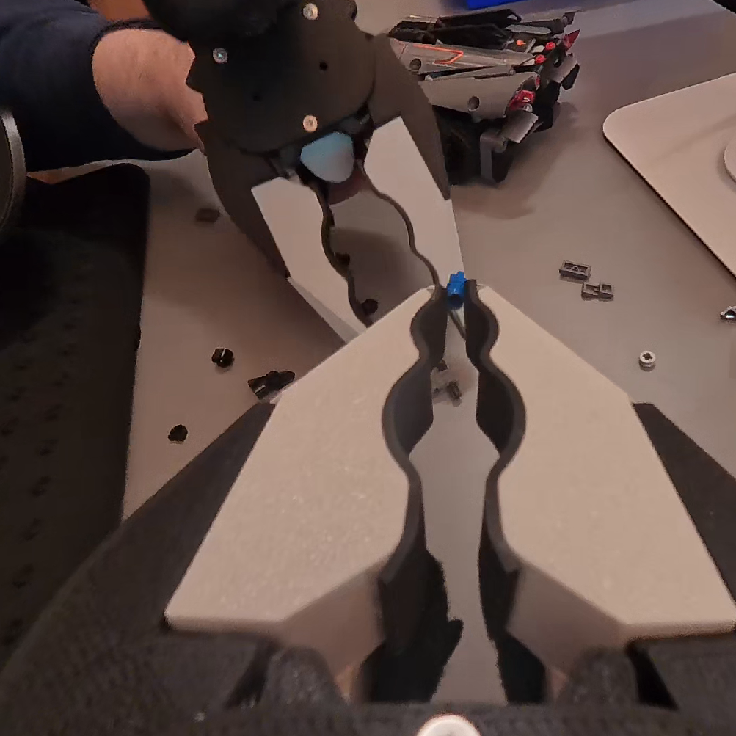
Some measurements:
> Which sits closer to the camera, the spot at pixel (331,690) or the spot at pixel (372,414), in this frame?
I'd say the spot at pixel (331,690).
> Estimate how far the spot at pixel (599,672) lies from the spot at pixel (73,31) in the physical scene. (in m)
Looks like 0.431 meters.
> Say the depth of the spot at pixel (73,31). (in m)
I'd say 0.370 meters.
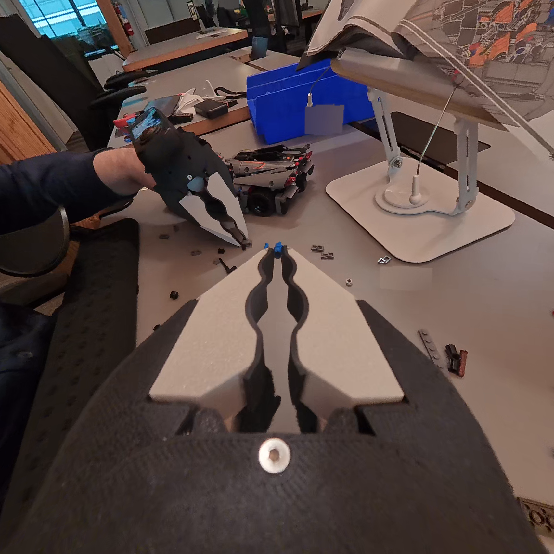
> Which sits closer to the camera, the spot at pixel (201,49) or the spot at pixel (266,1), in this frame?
I'd say the spot at pixel (201,49).
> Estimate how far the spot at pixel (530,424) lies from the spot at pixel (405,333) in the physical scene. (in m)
Looks like 0.103 meters.
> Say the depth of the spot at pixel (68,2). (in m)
I'd say 4.271 meters.
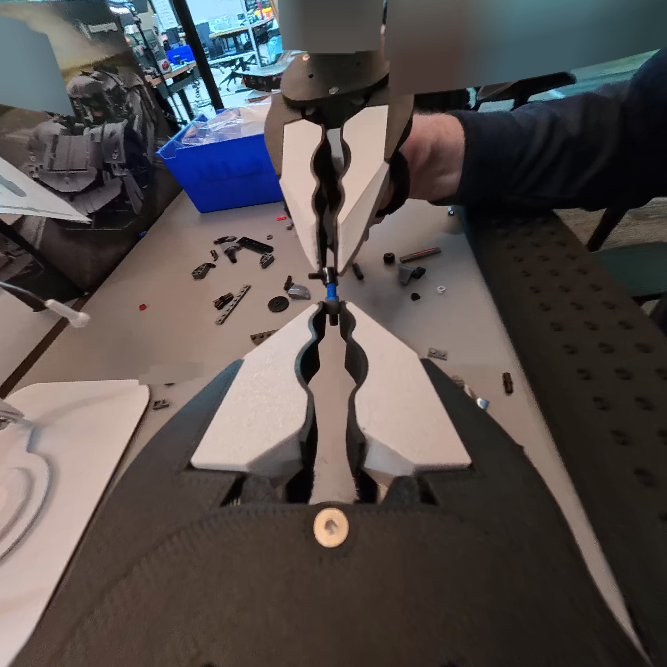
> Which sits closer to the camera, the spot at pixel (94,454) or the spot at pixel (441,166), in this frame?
I'd say the spot at pixel (94,454).
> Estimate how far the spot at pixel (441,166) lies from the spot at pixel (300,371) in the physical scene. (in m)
Looks like 0.278 meters.
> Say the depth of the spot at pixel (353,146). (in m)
I'd say 0.156 meters.
